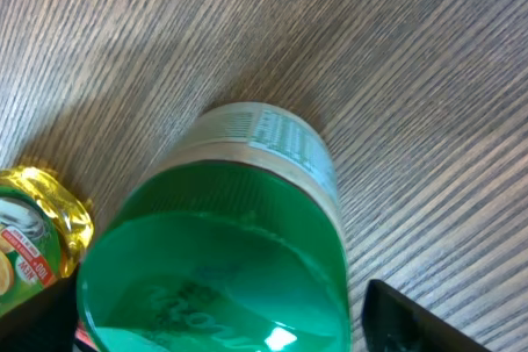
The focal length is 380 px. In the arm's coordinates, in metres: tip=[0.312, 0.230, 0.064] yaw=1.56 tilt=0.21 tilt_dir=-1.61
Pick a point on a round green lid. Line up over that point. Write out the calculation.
Round green lid: at (214, 274)
Spot straight below the gripper: (220, 296)
Gap right in the image ~ 0.002 m
Gap up in the image ~ 0.019 m
Image right, in the arm's axes = (cos(yaw), sin(yaw)) = (cos(1.56), sin(1.56)) = (0.011, 1.000)
Image up, in the arm's axes = (-sin(yaw), cos(yaw)) = (-1.000, 0.011)
Move = gap right * image right + gap up * image up = 0.002 * (0.011, 1.000) + 0.019 * (-1.000, 0.011) = (-0.019, 0.002) m
New position = tip + move = (0.312, 0.230) + (-0.019, 0.002) = (0.293, 0.232) m
Length of the move = sqrt((-0.019)**2 + 0.002**2) = 0.019 m
Lined up already (within 0.02 m)? 0.019 < 0.02, so yes
